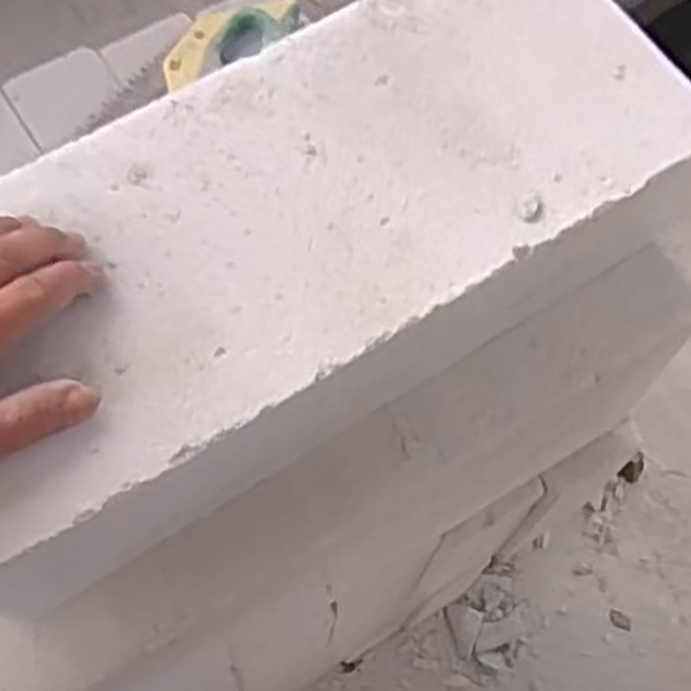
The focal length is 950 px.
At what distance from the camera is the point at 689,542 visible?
1407 mm

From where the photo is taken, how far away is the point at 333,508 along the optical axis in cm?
56.1

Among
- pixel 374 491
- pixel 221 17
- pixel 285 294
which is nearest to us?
pixel 285 294

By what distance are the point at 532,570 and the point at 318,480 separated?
2.847ft

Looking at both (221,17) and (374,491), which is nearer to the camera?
(374,491)

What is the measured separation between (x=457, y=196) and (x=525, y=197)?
0.04 meters

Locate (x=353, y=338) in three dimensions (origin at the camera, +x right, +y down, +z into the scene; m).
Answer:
(0.004, -0.002, 0.500)

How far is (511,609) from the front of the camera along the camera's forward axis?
1.32 meters

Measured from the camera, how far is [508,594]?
1331mm

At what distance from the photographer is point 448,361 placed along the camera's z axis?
60.1 centimetres

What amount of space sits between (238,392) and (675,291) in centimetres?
31.8

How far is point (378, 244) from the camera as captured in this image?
1.725 feet

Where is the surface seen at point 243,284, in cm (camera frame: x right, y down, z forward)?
(-5.4, -3.1, 51.1)

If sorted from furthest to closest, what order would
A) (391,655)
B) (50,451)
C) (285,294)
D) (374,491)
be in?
(391,655), (374,491), (285,294), (50,451)

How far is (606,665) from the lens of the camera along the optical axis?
1.31 meters

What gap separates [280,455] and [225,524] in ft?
0.17

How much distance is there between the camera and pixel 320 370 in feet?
1.61

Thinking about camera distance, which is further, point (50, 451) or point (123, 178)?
point (123, 178)

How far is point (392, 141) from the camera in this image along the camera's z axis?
0.56 meters

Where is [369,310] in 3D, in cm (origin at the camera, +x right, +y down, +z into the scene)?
(1.2, -1.7, 50.7)

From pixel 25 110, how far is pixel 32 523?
58.5 cm

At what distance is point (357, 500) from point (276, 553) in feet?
0.19

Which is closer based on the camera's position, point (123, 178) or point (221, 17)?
point (123, 178)
